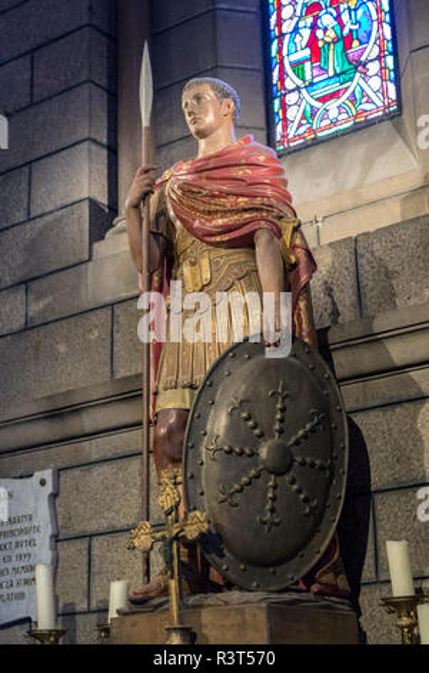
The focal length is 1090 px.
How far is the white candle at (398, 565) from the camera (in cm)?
430.9
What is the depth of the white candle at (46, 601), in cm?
482.0
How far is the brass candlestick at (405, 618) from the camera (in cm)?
423.8
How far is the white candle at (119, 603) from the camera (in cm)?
496.1
